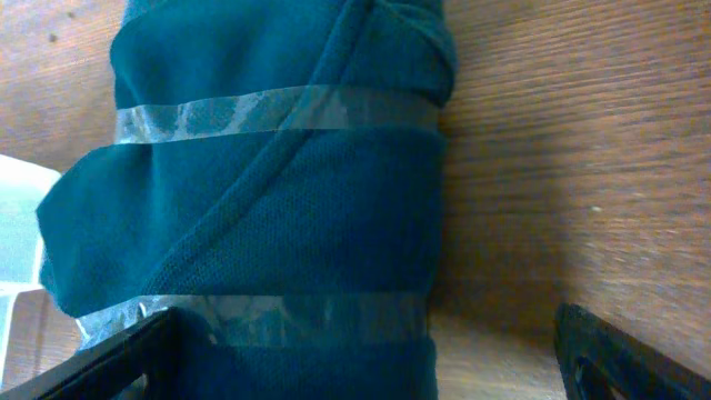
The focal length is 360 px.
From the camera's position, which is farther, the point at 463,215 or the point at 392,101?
the point at 463,215

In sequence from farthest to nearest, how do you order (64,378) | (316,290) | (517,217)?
(517,217), (316,290), (64,378)

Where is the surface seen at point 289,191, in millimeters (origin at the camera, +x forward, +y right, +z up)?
(91, -16, 2)

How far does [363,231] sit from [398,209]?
0.038ft

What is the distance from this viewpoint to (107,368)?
0.063m

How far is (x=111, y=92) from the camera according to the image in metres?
0.211

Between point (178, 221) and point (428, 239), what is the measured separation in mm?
68

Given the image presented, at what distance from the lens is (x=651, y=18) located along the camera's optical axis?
0.121 metres

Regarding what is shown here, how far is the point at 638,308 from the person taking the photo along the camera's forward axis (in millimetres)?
110

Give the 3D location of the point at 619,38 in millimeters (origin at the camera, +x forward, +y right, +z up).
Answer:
(123, 92, 55)

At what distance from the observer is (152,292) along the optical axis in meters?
0.093

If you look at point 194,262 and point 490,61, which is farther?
point 490,61

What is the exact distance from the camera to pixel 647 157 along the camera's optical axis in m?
0.115

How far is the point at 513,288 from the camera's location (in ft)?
0.401

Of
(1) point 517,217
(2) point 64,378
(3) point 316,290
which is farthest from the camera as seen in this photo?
(1) point 517,217

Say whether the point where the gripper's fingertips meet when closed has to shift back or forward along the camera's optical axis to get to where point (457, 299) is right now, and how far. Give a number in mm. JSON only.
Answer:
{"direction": "forward", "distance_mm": 33}

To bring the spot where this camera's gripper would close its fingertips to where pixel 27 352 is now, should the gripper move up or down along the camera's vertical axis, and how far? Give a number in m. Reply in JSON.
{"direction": "down", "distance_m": 0.051}

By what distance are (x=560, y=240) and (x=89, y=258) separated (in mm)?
150

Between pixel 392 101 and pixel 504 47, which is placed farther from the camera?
pixel 504 47

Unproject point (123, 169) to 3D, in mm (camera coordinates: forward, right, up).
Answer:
(112, -71, 9)

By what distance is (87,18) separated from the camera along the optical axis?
230mm

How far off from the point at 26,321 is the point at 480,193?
255 millimetres

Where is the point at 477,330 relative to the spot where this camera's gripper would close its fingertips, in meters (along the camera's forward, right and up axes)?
(0.029, 0.043, -0.011)

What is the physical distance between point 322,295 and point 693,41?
0.465ft

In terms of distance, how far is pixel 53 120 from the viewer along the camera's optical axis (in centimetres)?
22.5

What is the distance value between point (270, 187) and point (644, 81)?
12.6 centimetres

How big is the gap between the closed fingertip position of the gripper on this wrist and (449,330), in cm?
4.9
